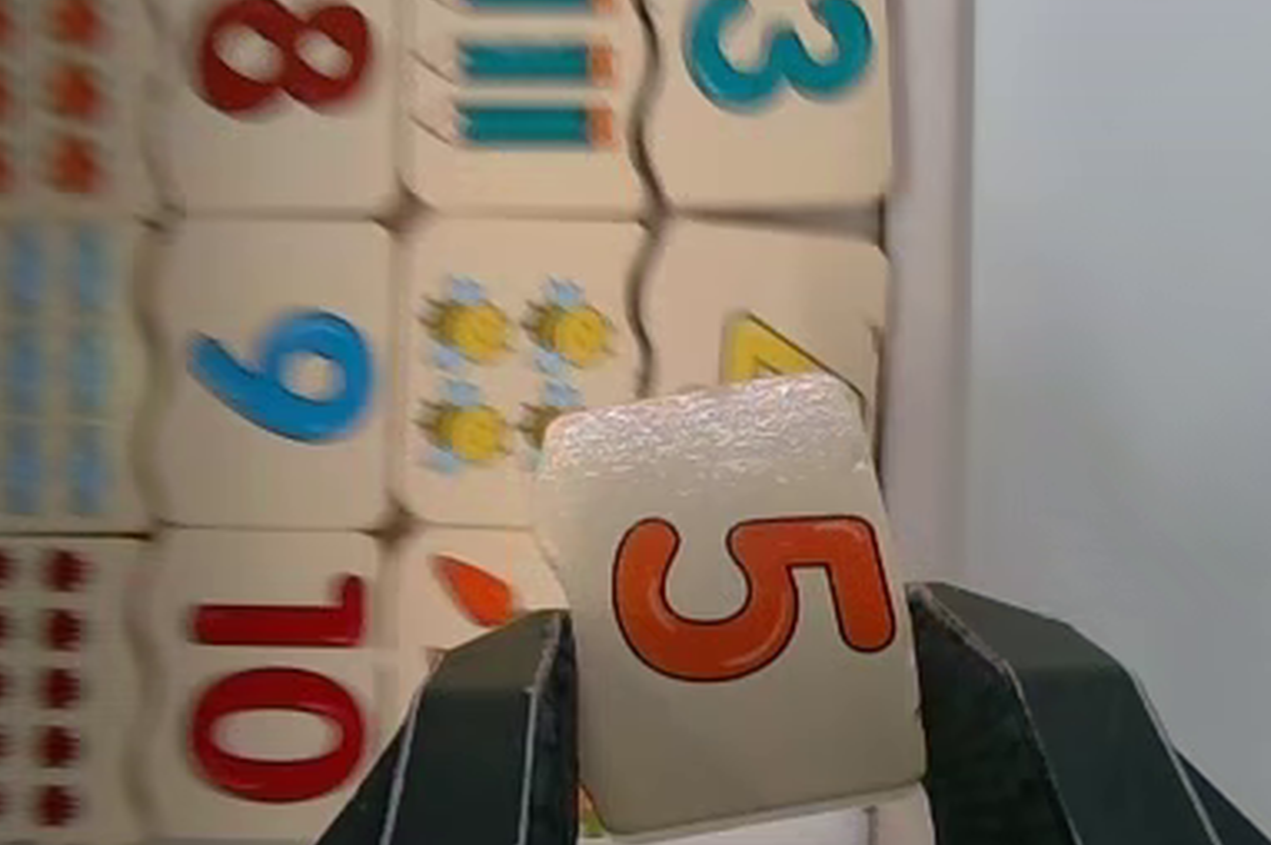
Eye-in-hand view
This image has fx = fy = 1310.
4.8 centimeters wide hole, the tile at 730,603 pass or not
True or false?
True
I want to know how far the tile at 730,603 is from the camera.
10.0 centimeters
